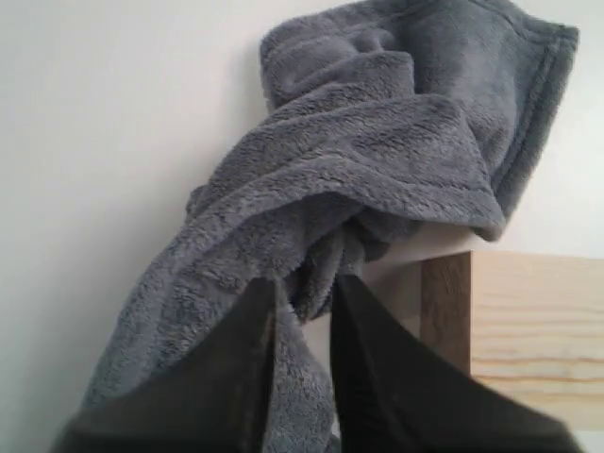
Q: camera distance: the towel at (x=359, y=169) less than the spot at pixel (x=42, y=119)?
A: yes
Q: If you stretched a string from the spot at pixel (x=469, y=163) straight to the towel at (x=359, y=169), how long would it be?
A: 78 mm
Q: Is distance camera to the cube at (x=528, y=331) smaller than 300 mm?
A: yes
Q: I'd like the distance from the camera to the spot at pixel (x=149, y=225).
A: 296 mm
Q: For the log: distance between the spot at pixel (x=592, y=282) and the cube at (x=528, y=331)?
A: 40 mm
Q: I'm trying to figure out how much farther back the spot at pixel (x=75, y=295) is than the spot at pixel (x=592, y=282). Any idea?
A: 65 mm
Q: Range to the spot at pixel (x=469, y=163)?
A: 239 mm
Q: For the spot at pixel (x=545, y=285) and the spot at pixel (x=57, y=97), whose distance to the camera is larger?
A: the spot at pixel (x=57, y=97)
